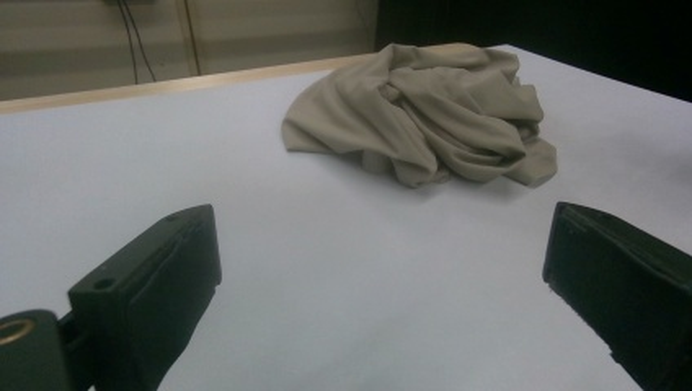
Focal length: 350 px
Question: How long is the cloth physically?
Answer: About 8.8 in.

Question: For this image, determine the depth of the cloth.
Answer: That's 11.4 in.

